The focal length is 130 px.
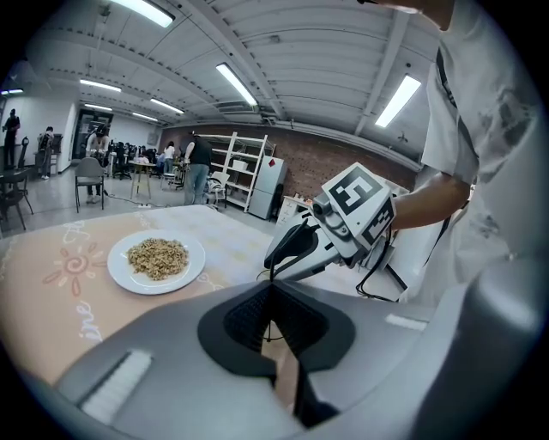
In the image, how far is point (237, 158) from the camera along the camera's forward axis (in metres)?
3.48

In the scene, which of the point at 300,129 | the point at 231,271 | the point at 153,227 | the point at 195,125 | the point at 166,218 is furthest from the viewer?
the point at 195,125

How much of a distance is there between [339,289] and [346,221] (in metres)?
0.19

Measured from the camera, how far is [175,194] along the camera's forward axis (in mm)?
2933

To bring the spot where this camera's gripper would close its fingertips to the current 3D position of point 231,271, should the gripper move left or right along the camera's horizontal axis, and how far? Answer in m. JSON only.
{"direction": "left", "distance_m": 0.074}

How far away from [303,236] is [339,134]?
3550 mm

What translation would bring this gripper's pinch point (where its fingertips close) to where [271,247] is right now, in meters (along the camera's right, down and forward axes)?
(-0.005, -0.003, 0.099)

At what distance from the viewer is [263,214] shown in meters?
3.21

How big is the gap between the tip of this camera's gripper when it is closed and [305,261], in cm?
6.9

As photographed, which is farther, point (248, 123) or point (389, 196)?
point (248, 123)

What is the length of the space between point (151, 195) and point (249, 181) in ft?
8.14

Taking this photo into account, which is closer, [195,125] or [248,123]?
[248,123]

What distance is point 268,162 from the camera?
2965 mm

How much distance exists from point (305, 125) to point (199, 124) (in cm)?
407.3

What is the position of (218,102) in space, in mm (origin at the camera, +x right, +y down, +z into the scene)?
(-1474, -3271, 2831)

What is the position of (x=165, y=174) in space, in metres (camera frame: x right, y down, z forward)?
(-3.049, -1.228, 3.091)

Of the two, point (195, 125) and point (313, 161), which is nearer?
point (313, 161)

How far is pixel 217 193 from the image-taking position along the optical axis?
8.918ft

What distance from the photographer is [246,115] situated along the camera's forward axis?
3.13 m

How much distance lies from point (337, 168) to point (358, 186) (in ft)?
11.52

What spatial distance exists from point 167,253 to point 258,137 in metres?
4.14

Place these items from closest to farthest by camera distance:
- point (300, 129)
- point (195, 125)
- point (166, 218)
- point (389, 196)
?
point (389, 196) → point (166, 218) → point (300, 129) → point (195, 125)

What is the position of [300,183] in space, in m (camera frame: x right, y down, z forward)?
(0.836, -0.900, 3.377)

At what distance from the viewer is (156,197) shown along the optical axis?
7.686ft

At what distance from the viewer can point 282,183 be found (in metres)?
3.42

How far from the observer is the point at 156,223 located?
0.24 m

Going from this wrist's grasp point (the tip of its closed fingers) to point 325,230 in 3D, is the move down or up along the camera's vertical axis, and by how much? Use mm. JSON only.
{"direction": "up", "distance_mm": 34}
